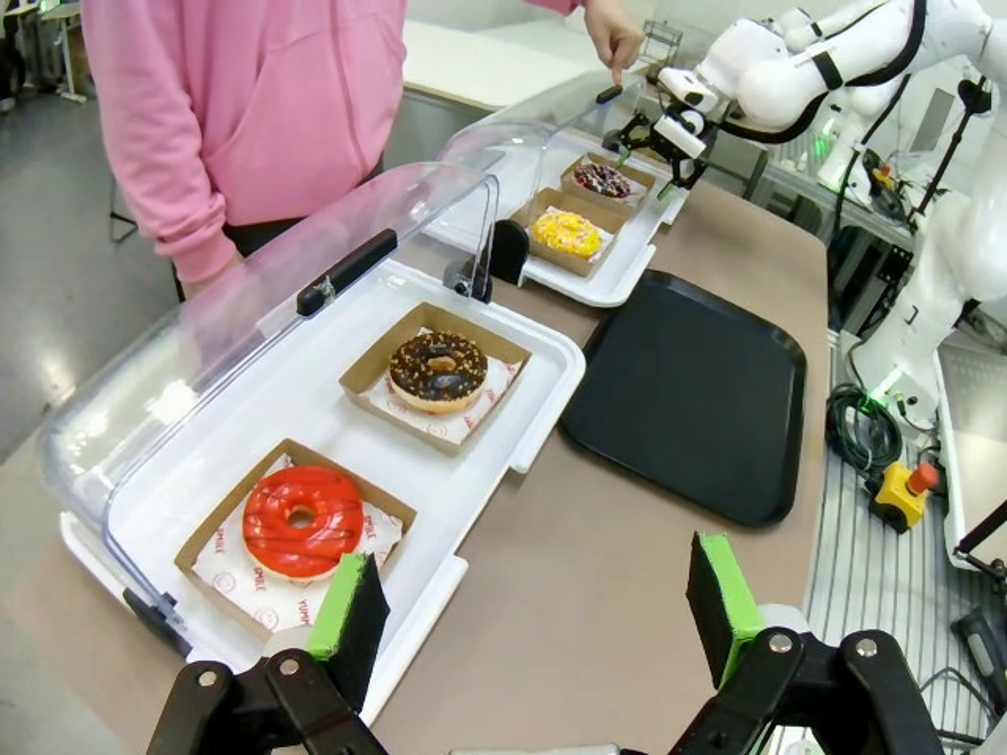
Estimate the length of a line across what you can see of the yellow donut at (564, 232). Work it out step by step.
True span ≈ 9.3 cm
Edges: (536, 221), (601, 243)
Span in the image = √((601 - 536)² + (243 - 221)²) = 69 px
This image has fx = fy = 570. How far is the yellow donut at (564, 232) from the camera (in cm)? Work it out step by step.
Distance from the camera = focal length · true span / span in the image = 570 · 9.3 / 69 = 76.8 cm
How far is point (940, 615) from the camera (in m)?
0.61
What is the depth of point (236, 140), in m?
0.54
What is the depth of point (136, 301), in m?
1.74
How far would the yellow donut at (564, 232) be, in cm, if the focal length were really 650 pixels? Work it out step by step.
Distance from the camera = focal length · true span / span in the image = 650 · 9.3 / 69 = 87.6 cm
